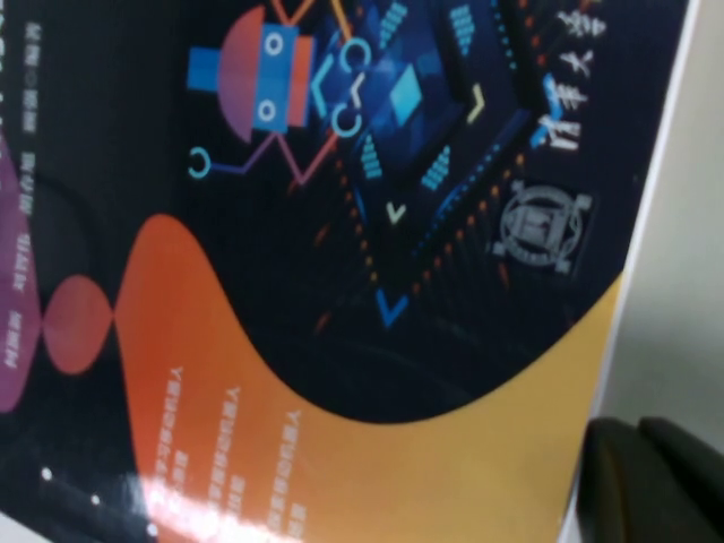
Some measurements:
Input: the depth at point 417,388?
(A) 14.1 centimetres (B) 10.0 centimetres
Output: (A)
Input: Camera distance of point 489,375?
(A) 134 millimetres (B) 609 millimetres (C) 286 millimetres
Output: (A)
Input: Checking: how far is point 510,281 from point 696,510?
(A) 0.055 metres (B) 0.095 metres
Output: (A)
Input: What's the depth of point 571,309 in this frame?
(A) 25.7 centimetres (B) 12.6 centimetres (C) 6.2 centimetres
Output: (B)
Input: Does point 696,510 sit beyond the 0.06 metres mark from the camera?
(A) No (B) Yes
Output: (B)
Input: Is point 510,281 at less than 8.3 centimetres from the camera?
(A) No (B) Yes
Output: (A)
